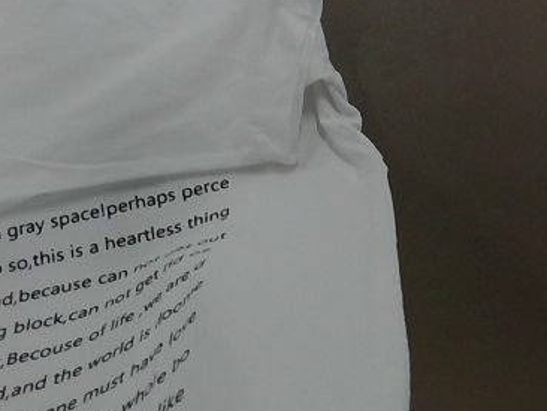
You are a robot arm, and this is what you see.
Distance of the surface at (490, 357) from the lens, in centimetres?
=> Estimated at 40.7 centimetres.
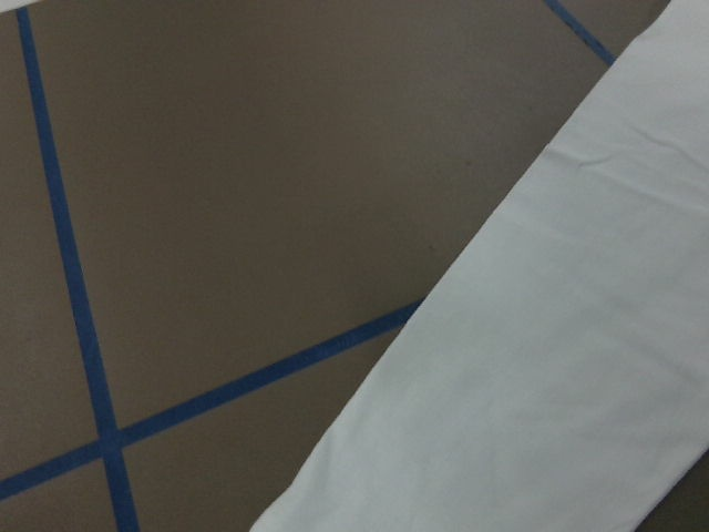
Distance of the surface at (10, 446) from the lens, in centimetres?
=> Estimated at 26.5 centimetres.
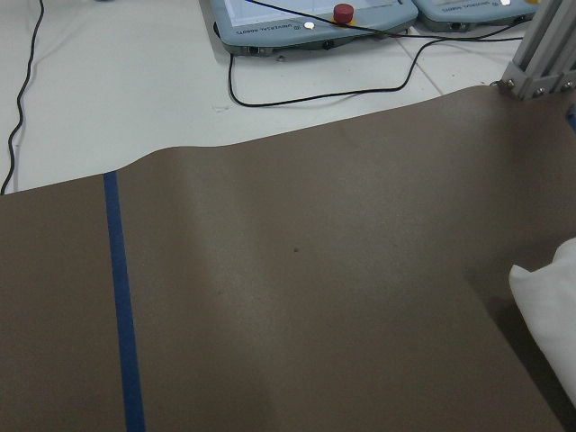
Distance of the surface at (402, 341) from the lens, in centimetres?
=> Estimated at 25.9 centimetres.
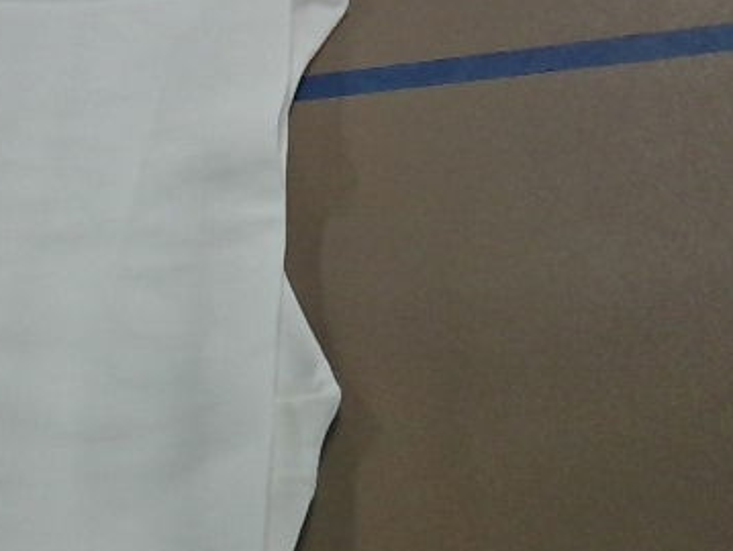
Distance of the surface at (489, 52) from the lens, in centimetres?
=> Estimated at 30.5 centimetres.
